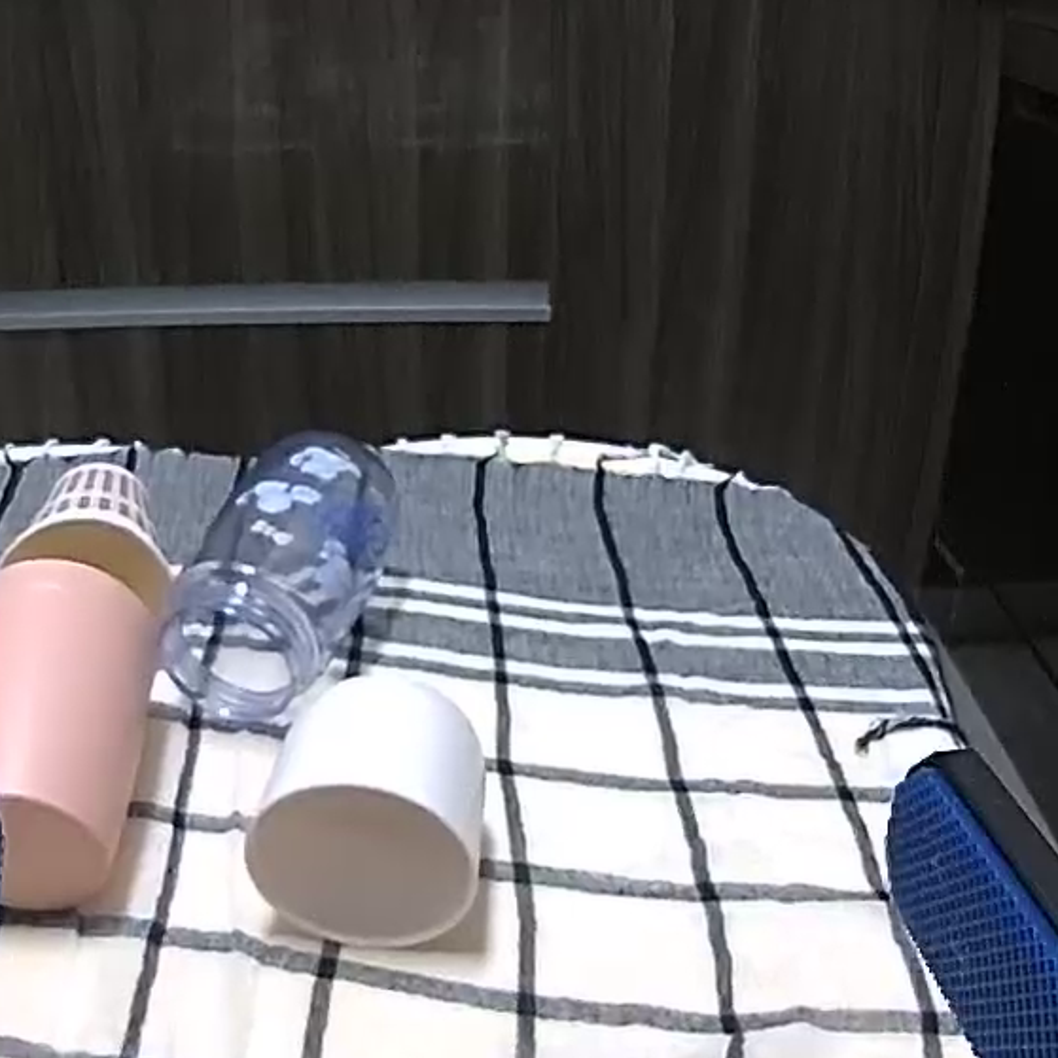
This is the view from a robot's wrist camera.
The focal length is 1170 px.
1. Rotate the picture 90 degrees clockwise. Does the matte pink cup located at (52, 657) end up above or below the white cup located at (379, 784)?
above
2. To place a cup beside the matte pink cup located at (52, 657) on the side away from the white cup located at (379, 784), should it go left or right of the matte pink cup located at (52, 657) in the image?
left
